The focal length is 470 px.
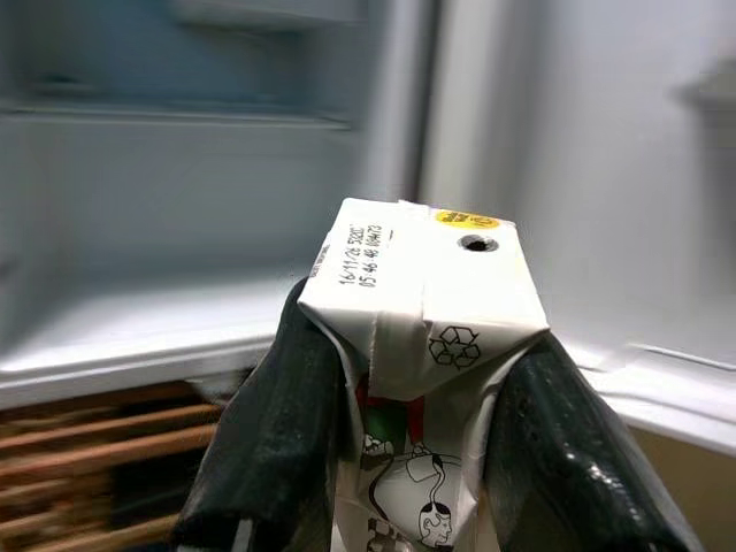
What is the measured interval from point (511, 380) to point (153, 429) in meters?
0.40

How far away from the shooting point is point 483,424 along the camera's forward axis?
0.07m

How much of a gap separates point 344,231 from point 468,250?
0.02 metres

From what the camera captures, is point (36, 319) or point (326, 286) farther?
point (36, 319)

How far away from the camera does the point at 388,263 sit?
0.249 ft

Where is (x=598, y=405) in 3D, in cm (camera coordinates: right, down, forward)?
(3.0, 1.7, 6.1)

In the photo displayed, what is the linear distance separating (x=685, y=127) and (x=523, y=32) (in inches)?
4.85

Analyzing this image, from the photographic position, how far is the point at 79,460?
1.205 feet

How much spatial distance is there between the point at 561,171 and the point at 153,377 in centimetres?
37.3

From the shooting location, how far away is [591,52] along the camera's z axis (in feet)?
1.03

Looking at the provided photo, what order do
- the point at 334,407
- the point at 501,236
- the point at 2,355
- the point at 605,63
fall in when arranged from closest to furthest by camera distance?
the point at 334,407
the point at 501,236
the point at 605,63
the point at 2,355

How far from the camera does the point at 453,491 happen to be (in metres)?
0.08

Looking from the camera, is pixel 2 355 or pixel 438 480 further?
pixel 2 355

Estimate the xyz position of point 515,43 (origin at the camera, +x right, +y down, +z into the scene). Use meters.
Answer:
(0.101, -0.158, 0.320)

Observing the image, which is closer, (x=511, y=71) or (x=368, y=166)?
(x=511, y=71)

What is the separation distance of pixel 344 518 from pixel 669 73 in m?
0.34

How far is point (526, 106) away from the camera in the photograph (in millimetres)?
341

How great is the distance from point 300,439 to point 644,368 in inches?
14.40

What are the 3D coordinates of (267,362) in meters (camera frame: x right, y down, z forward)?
(-0.014, 0.013, 0.065)

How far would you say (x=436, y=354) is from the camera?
2.63 inches

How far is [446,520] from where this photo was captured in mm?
78

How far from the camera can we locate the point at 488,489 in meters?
0.07

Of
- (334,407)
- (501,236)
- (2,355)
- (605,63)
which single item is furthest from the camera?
(2,355)
